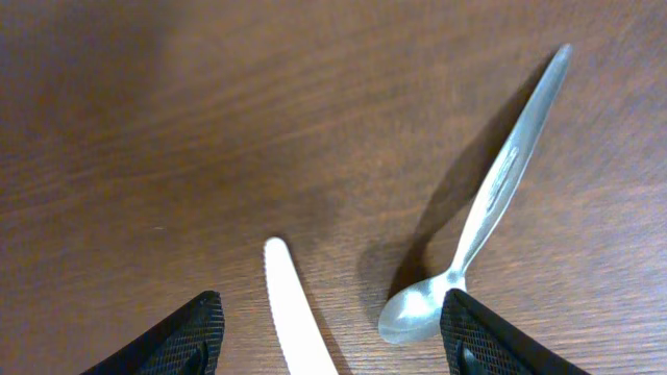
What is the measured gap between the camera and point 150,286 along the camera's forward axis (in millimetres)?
189

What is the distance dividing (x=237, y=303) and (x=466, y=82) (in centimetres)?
14.9

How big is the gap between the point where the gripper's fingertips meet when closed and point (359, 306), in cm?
6.2

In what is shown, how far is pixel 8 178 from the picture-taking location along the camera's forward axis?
0.216 meters

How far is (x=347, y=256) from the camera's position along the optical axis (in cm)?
15.2

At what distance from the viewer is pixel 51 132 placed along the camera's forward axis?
20.3 centimetres

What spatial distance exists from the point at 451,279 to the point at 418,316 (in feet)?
0.067

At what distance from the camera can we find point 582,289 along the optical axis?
12.6cm

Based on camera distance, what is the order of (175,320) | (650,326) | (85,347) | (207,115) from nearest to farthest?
(175,320), (650,326), (207,115), (85,347)

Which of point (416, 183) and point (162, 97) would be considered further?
point (162, 97)

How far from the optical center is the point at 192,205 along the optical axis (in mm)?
176

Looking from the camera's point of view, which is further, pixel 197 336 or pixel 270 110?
pixel 270 110

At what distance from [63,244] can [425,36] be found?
0.237 meters

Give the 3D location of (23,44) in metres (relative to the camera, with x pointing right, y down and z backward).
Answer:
(-0.190, -0.088, -0.205)

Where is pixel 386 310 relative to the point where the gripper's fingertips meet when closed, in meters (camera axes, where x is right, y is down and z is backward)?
(0.023, 0.019, -0.050)

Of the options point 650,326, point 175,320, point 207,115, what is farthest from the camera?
point 207,115

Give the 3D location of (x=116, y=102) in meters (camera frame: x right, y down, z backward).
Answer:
(-0.122, -0.048, -0.188)

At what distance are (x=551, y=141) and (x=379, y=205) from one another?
7.0 centimetres

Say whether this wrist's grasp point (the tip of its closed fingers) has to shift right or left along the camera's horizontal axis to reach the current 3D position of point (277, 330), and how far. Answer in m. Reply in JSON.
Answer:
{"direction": "left", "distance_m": 0.027}

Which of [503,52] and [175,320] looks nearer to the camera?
[175,320]

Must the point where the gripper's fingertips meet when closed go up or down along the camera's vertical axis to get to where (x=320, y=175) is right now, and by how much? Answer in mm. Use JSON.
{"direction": "up", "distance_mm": 39}

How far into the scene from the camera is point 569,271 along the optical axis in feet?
0.415

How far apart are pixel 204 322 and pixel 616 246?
14.0 centimetres

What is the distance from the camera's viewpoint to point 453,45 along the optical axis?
13.3 centimetres

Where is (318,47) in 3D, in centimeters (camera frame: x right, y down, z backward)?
(-0.7, -6.2, -14.8)

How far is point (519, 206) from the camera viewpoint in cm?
13.0

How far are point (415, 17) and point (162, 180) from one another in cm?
14.9
